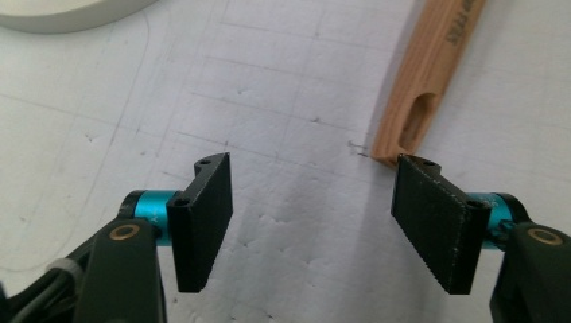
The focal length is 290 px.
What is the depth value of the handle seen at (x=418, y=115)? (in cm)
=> 10.8 centimetres
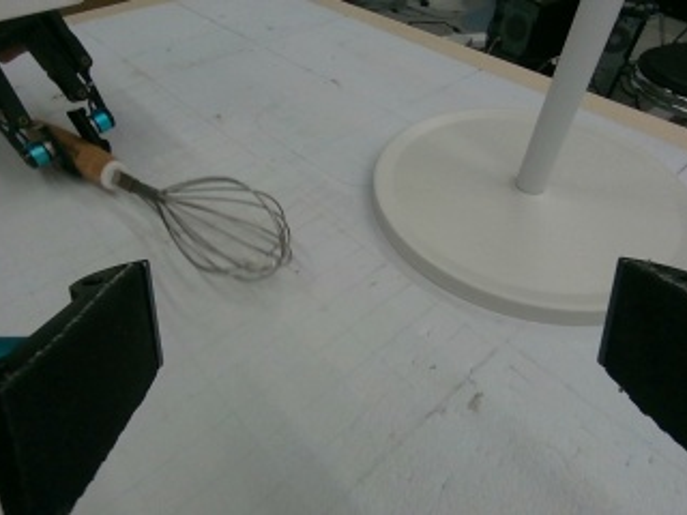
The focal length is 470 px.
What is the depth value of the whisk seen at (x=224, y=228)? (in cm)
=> 29.3 centimetres
